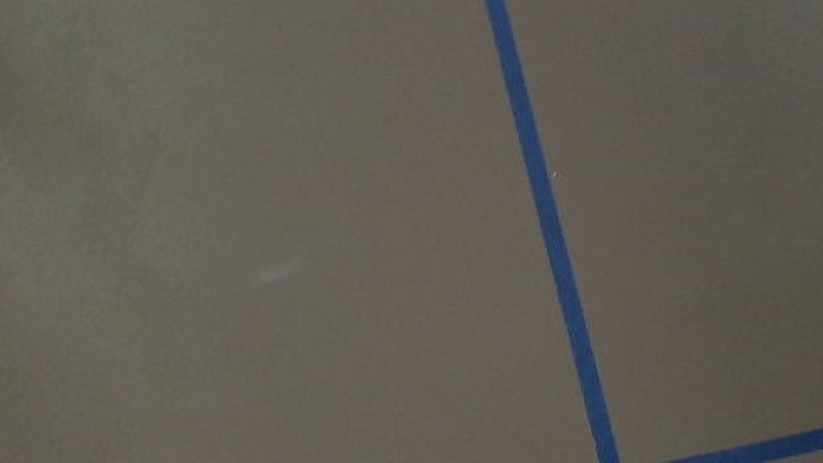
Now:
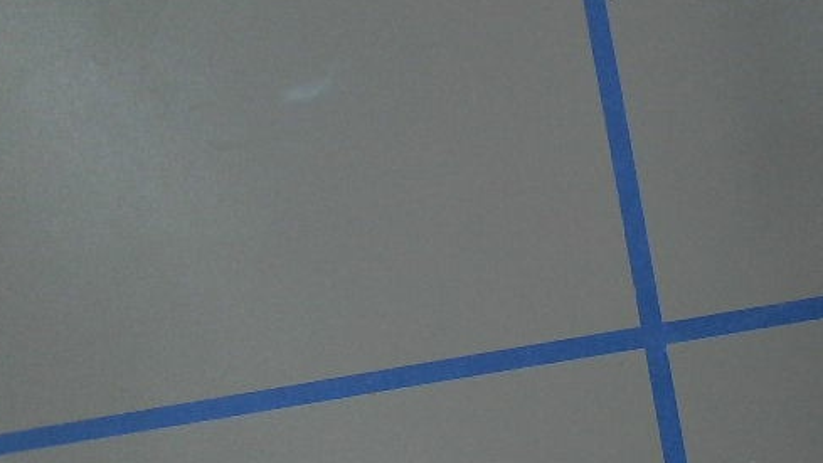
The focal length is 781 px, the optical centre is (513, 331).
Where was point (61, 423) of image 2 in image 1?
out of view
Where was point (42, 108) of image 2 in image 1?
[32, 298]
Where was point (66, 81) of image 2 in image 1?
[54, 272]
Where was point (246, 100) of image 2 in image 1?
[222, 281]
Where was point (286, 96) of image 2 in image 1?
[259, 276]
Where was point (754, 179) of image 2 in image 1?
[698, 331]
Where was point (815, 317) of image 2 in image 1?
[765, 459]
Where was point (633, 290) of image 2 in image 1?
[592, 442]
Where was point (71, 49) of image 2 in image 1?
[58, 242]
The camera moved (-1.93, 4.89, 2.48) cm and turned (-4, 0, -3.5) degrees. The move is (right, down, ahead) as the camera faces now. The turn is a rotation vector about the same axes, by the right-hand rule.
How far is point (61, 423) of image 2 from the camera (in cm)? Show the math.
Same point in image 1: out of view, so can't triangulate
Depth: about 38.5 cm
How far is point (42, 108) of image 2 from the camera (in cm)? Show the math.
Same point in image 1: (32, 298)
Lens distortion: small
Without the rotation = (32, 298) rotated by (4, 0, 3.5) degrees = (33, 214)
Shift in y = 214 - 108 = 106 px
Pixels from centre = 214 - 331 = -117 px
Depth = (focal length * move down - pixels from centre * move ahead) / shift = (781 * 4.89 - (-117) * 2.48) / 106 = (3819.09 - (-290.16)) / 106 = 4109.25 / 106 = 38.8 cm
